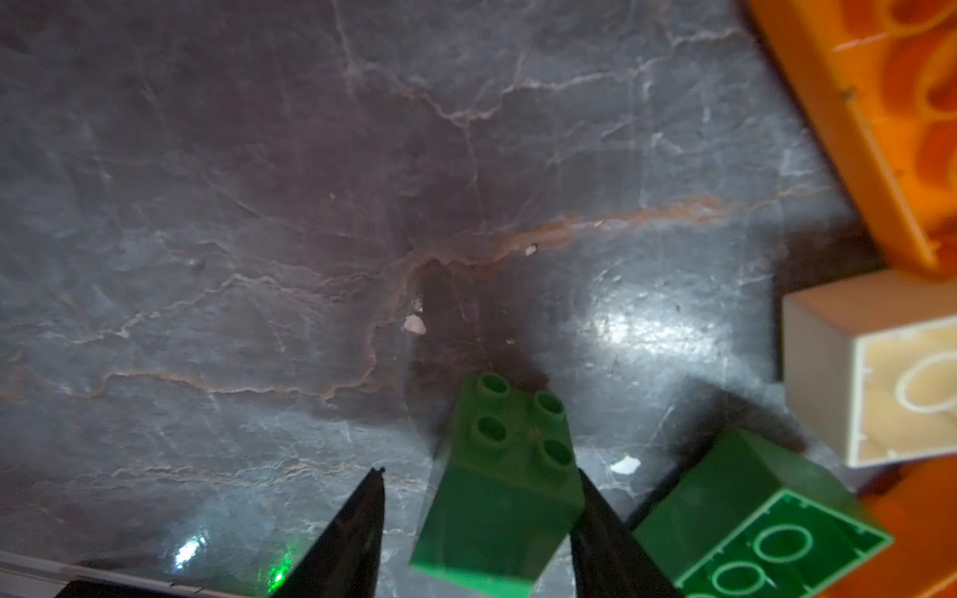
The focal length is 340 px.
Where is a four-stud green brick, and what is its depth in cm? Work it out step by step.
Pixel: (505, 481)
Endpoints: (443, 470), (582, 511)
Size in pixels = √((582 − 443)² + (511 − 470)²) = 145 px
Physical size ≈ 3.2 cm
Depth = focal length × physical size ÷ size in pixels = 340 × 3.2 ÷ 145 = 7.5 cm
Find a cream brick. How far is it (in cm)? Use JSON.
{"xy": [870, 372], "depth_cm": 6.6}
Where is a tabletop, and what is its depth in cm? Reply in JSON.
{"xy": [258, 207], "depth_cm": 8.8}
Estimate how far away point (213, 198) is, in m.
0.088
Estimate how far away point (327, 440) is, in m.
0.117
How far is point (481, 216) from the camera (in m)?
0.083
